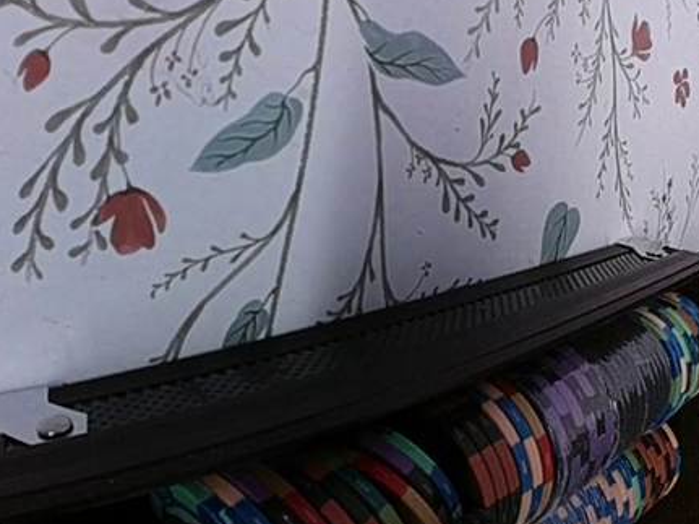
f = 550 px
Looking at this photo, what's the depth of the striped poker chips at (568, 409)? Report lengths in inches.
4.4 inches
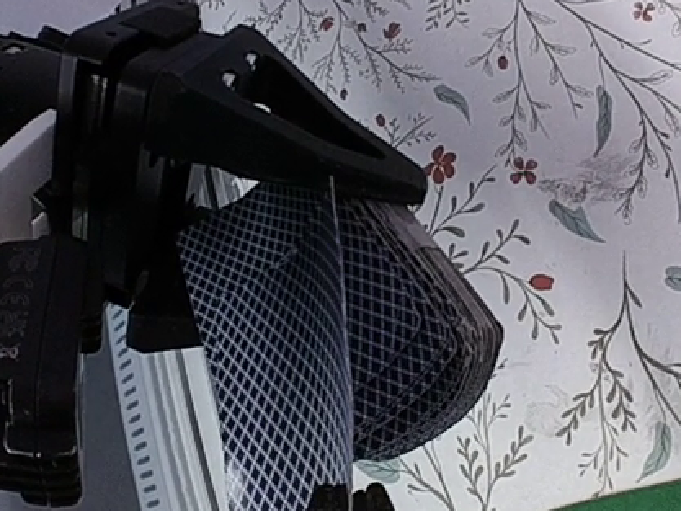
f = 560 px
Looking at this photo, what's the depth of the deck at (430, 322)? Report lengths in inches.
5.0 inches
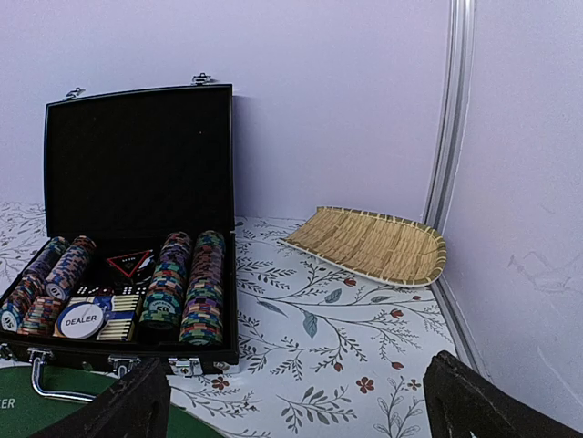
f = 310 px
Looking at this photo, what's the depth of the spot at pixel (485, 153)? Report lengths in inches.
13.9 inches
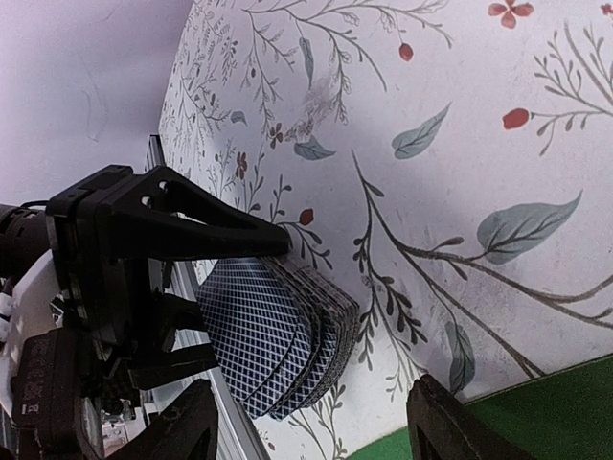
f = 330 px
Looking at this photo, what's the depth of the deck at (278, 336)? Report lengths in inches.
4.9 inches
